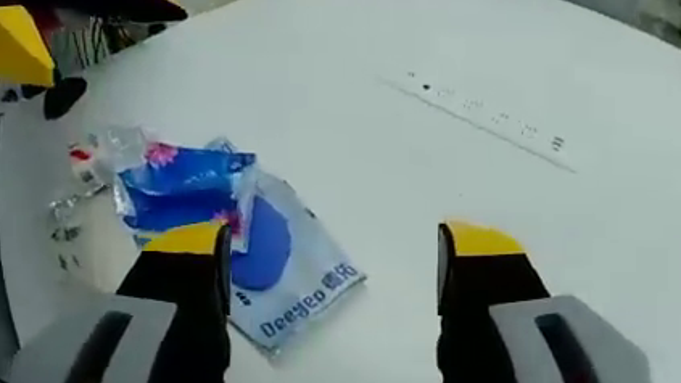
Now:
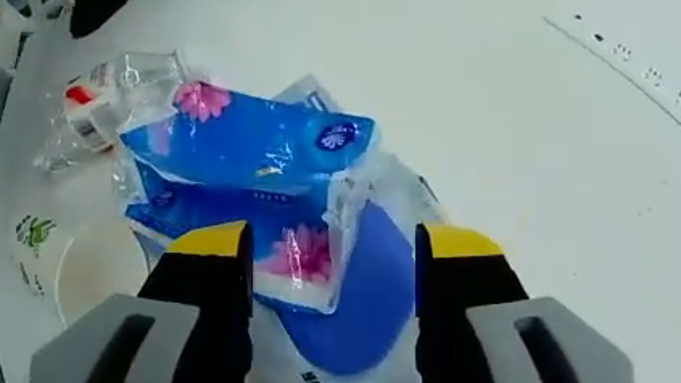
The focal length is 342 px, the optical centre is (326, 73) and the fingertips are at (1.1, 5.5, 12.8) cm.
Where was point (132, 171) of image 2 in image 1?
[125, 195]
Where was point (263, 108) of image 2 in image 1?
[197, 154]
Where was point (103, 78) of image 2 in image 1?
[96, 143]
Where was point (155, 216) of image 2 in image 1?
[140, 223]
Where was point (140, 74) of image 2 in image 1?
[119, 141]
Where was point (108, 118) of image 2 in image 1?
[101, 169]
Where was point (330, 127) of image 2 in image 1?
[233, 159]
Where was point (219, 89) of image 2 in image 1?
[171, 146]
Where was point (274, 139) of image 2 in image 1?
[205, 169]
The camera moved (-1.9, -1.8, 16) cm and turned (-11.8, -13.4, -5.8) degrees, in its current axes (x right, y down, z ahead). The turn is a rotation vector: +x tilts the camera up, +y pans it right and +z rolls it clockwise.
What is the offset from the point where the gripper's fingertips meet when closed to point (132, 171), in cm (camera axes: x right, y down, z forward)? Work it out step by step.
Match in image 1: (125, 195)
Lens distortion: too large to triangulate
Depth ≈ 16.9 cm
Right of the camera ≈ -11.2 cm
Down from the camera ≈ 5.7 cm
Offset = (right, down, depth) - fingertips = (-11.2, 5.7, 16.9) - (1.1, 5.5, 12.8) = (-12.3, 0.2, 4.1) cm
Is that point where the fingertips would close? no
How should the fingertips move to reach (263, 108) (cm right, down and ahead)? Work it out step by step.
Match in image 1: (197, 154)
Lens distortion: too large to triangulate
Depth ≈ 19.4 cm
Right of the camera = (x - centre x) · depth / focal length = (263 - 326) · 19.4 / 342 = -3.6 cm
Down from the camera = (y - centre y) · depth / focal length = (108 - 73) · 19.4 / 342 = 2.0 cm
Offset = (right, down, depth) - fingertips = (-3.6, 2.0, 19.4) - (1.1, 5.5, 12.8) = (-4.7, -3.5, 6.6) cm
Is that point where the fingertips would close? no
